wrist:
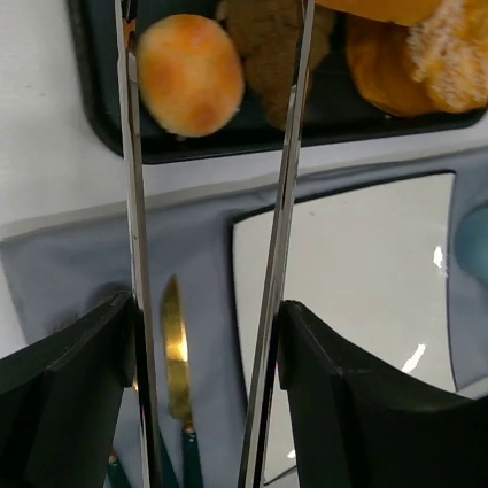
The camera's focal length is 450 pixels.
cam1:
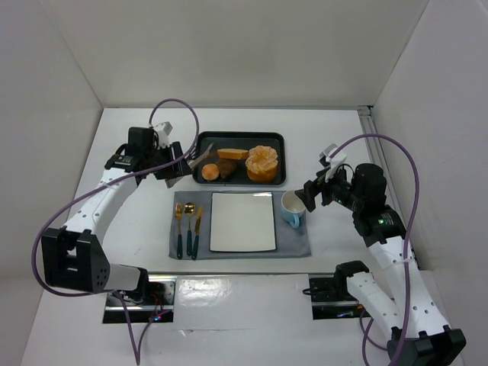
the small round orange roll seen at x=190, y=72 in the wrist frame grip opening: 61 mm
